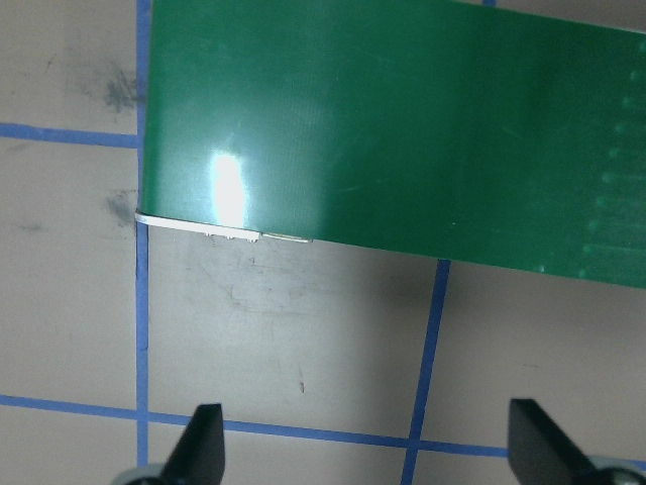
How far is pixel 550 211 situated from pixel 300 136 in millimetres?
165

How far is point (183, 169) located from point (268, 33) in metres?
0.097

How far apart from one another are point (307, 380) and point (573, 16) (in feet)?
1.135

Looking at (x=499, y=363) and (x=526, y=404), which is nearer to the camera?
(x=526, y=404)

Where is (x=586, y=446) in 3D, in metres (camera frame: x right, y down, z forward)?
(0.230, 0.181, 0.411)

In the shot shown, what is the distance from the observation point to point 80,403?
1.352 feet

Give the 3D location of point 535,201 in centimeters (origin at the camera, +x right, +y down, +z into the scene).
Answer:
(13.2, -2.5, 29.6)

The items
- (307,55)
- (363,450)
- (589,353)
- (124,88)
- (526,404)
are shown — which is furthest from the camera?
(363,450)

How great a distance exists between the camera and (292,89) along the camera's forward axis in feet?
0.928

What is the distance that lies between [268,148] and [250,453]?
0.282m

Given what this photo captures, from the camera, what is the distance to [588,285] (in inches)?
14.78

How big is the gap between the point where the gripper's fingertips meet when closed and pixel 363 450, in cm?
28.7

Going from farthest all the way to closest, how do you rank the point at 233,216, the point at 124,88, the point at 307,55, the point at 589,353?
the point at 589,353
the point at 124,88
the point at 233,216
the point at 307,55

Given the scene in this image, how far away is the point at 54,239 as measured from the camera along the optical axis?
0.377 metres

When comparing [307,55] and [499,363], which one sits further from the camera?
[499,363]

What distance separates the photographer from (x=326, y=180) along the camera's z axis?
0.964ft

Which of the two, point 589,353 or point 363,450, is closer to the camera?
point 589,353

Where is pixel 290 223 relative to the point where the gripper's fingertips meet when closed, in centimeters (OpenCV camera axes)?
(-3.6, -7.0, 13.9)

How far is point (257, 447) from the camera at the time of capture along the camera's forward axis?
1.373 ft

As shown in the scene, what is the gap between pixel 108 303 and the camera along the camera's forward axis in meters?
0.389

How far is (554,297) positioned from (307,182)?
0.230 meters

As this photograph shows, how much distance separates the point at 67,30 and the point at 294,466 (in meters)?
0.400

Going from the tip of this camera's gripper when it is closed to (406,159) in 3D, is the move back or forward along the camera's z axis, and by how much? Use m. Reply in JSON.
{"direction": "forward", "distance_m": 0.130}

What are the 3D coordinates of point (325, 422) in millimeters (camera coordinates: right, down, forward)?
(-2, 159, 411)

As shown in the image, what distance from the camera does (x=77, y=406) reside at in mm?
413

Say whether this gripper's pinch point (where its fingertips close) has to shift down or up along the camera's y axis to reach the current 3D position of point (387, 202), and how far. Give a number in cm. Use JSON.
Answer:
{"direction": "up", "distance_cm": 8.3}

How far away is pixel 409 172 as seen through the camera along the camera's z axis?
0.292 m
